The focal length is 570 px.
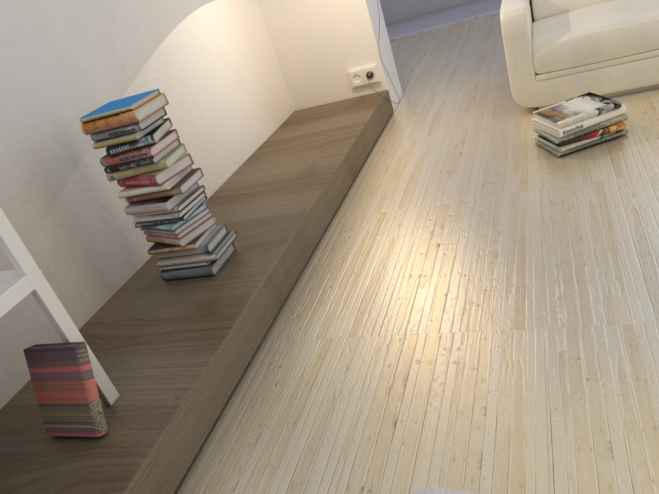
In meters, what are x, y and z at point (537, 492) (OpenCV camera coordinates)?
(0.44, 0.52, 1.22)

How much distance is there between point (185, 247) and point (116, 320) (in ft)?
1.21

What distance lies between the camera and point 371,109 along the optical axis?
356 cm

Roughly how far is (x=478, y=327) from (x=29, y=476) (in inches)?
51.9

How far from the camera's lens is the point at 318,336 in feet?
6.38

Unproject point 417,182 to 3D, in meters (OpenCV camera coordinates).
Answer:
(0.43, -0.31, 2.79)

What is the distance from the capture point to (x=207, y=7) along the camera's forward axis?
3.22 m

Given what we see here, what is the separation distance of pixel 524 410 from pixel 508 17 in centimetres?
222

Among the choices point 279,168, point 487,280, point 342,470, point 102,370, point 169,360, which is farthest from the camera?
point 279,168

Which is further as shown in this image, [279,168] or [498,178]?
[279,168]

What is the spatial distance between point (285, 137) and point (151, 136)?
1675mm

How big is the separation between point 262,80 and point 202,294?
205cm

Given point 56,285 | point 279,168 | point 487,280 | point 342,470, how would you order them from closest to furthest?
1. point 342,470
2. point 487,280
3. point 56,285
4. point 279,168

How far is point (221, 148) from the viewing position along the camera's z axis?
3196mm

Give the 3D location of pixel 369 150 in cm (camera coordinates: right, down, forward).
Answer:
(24, -56, 334)

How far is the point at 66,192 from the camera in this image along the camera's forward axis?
7.14 feet

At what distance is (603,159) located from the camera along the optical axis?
2.43 meters

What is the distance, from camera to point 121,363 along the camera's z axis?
6.10 feet

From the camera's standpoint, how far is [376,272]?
2.19 metres

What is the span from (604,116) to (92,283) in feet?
7.44

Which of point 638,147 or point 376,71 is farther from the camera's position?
point 376,71

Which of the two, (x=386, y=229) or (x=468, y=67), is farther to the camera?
(x=468, y=67)

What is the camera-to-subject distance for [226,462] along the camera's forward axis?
1567 millimetres
